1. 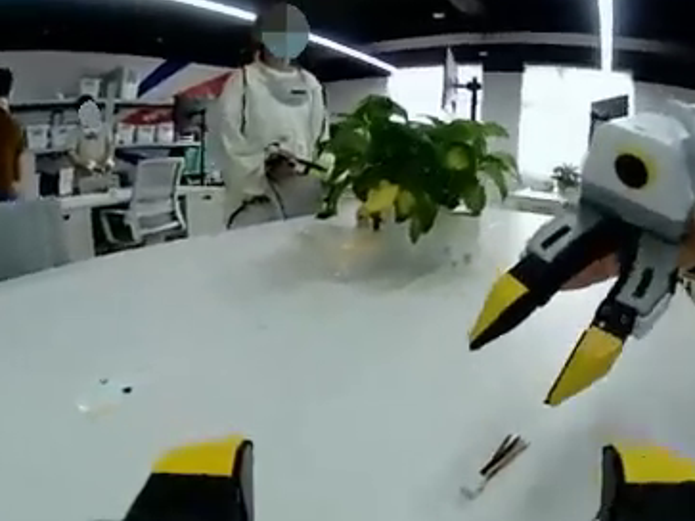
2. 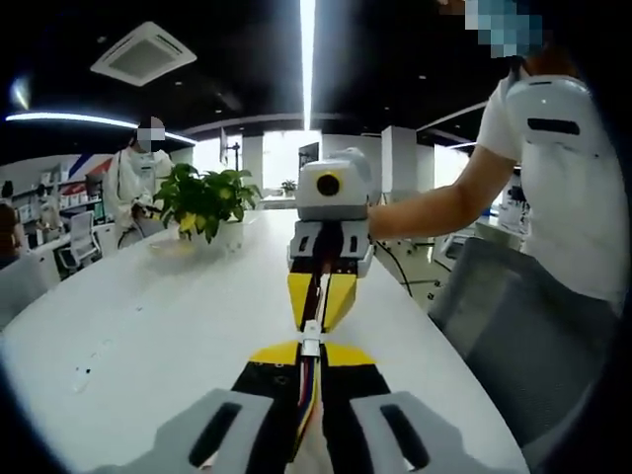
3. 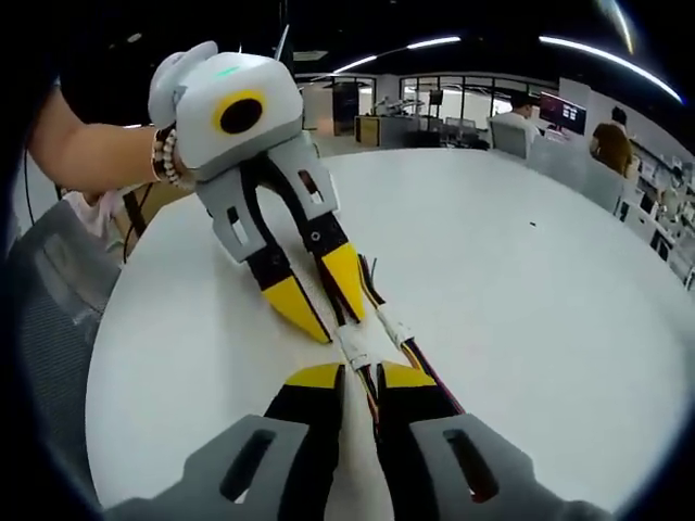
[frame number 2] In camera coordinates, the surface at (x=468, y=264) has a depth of 0.29 m.
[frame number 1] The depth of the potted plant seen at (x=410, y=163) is 0.67 m.
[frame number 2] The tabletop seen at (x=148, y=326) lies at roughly 0.29 m from the camera.
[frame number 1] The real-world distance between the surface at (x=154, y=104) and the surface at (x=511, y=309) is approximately 6.02 m.
